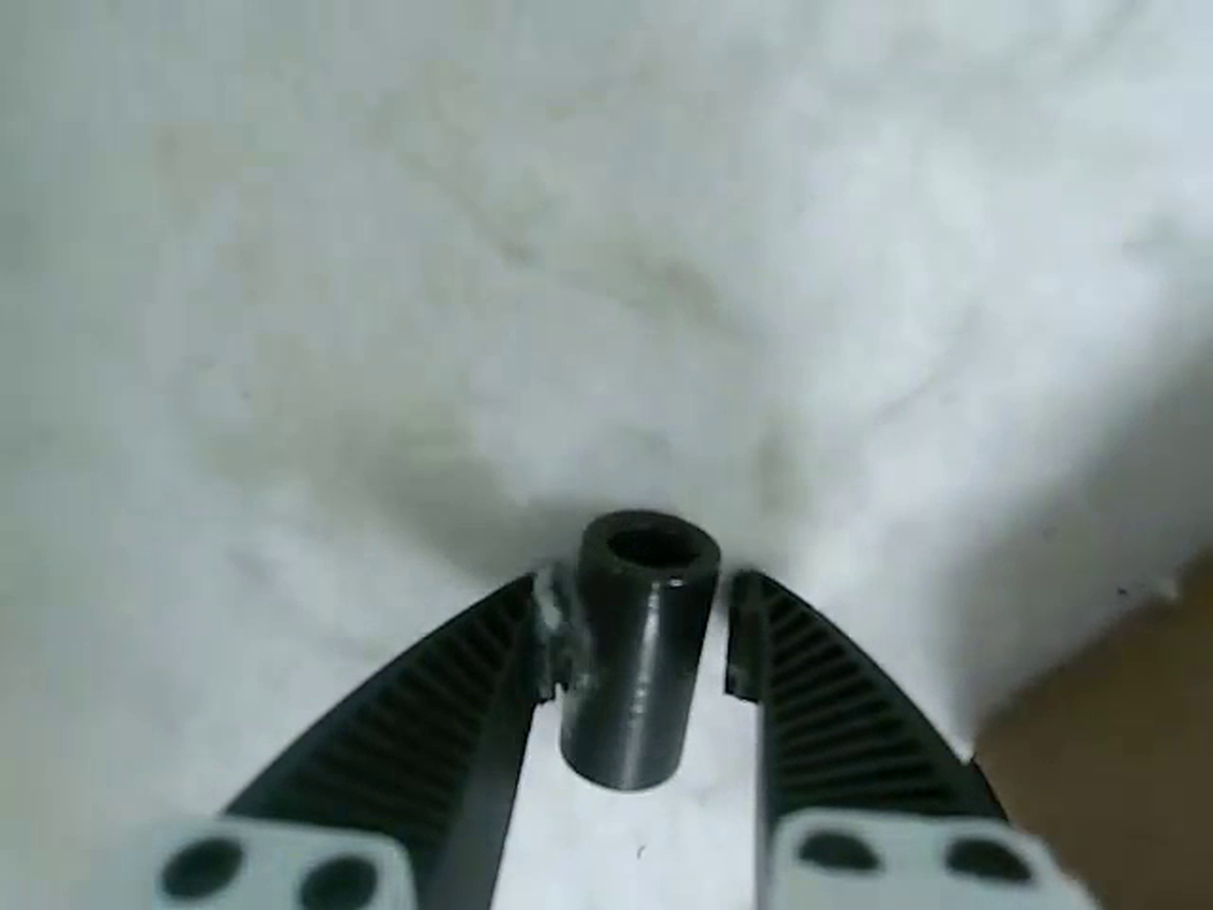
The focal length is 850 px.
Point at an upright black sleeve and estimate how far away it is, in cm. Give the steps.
Pixel: (639, 655)
Endpoints: (602, 785), (658, 514)
Size in the image = sqrt((658 - 602)^2 + (785 - 514)^2) = 277 px
Actual size ≈ 4.0 cm
Distance from the camera = focal length * actual size / size in the image = 850 * 4.0 / 277 = 12.3 cm
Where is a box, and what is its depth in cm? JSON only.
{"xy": [1128, 778], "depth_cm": 11.4}
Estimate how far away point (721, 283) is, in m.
0.112
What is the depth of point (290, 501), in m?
0.126
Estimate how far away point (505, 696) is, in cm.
10.6
